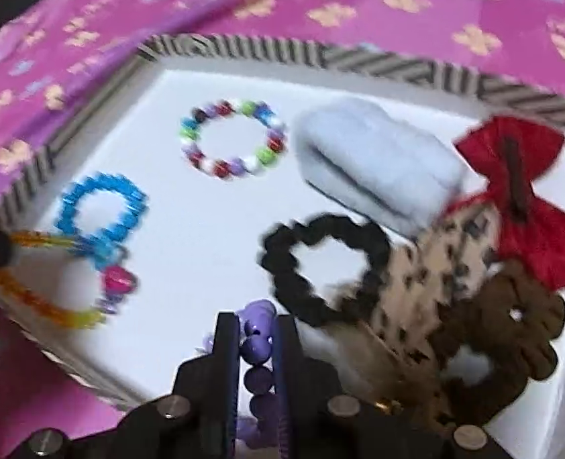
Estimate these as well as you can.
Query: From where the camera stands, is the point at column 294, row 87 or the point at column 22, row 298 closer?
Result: The point at column 22, row 298
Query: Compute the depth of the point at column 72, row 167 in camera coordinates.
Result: 26.5 centimetres
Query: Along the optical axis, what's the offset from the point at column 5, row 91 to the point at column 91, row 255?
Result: -17.1 centimetres
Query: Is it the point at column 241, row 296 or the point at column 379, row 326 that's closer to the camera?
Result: The point at column 379, row 326
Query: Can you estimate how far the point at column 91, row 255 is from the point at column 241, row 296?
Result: 9.8 centimetres
